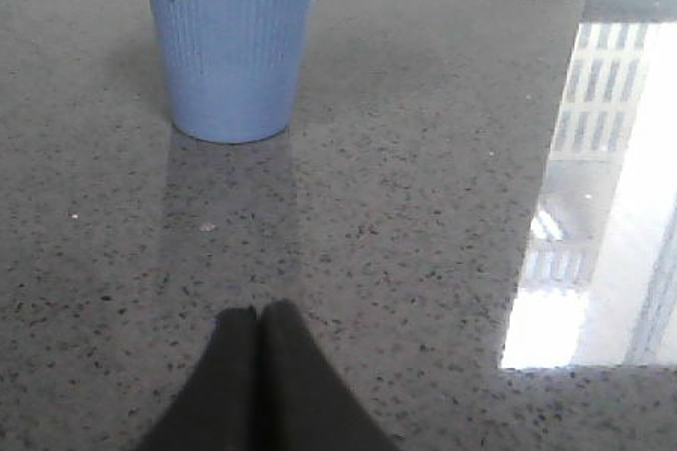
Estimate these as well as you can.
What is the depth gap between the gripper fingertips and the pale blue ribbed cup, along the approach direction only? roughly 7.7 in
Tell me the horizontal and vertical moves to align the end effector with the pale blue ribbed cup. left: 0.6 in / up: 1.0 in
